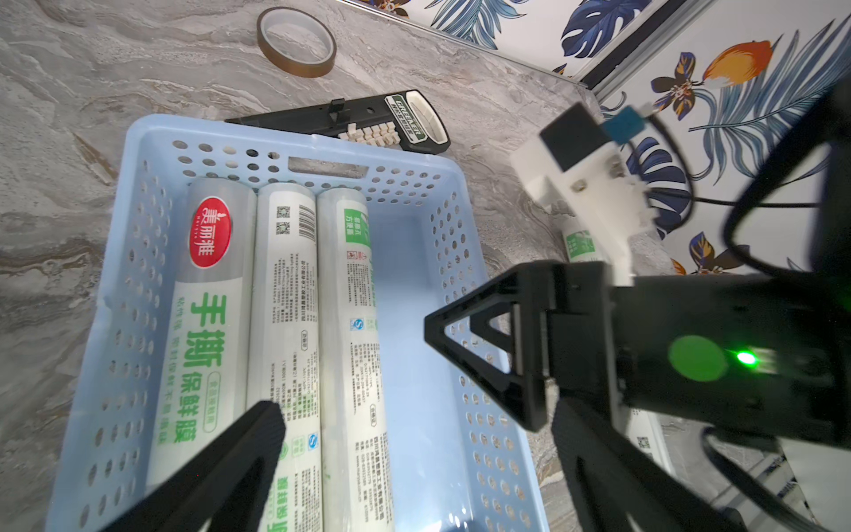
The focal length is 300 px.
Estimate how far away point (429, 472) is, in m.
0.26
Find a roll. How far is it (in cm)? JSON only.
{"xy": [356, 457], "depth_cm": 20.9}
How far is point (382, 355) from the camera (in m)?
0.28
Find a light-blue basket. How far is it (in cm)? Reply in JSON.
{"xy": [465, 483], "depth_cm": 27.0}
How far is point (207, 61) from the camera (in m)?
0.32
